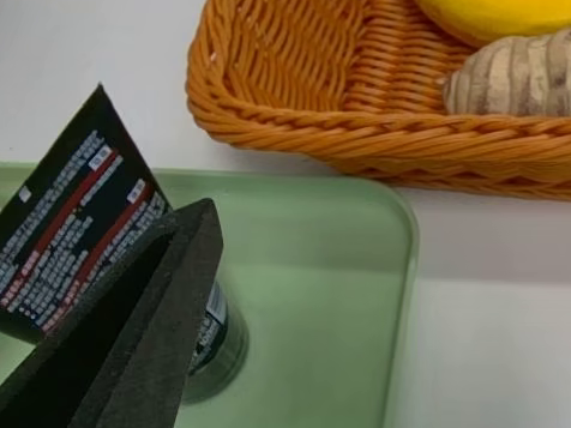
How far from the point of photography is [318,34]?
380 millimetres

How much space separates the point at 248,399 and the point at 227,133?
112 millimetres

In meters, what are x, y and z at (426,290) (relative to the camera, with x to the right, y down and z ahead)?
(0.062, 0.034, 0.337)

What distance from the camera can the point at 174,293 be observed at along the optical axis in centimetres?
10.3

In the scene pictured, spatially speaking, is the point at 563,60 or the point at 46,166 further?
the point at 563,60

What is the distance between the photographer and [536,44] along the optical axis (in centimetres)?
29.3

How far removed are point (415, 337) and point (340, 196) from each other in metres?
0.077

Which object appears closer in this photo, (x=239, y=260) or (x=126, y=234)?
(x=126, y=234)

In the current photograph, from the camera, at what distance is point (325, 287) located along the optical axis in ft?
1.139

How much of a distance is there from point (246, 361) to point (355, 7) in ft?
0.621

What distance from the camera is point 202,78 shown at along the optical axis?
0.309m

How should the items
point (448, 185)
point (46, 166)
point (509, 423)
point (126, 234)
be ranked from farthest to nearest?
point (448, 185) → point (509, 423) → point (126, 234) → point (46, 166)

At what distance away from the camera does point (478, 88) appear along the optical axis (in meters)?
0.295

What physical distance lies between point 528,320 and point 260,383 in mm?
116

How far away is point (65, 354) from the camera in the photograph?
91 mm

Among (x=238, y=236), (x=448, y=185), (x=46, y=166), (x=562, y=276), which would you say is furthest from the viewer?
(x=238, y=236)

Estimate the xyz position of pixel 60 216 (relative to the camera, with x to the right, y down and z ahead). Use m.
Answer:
(-0.066, 0.001, 0.254)

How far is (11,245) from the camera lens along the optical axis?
24.3 centimetres

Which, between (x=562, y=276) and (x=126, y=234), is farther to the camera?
(x=562, y=276)

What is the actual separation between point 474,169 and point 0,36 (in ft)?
1.003

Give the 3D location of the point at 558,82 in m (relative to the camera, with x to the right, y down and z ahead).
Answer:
(0.103, -0.050, 0.283)

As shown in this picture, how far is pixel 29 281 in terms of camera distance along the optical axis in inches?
9.73

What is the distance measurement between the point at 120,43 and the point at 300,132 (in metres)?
0.217
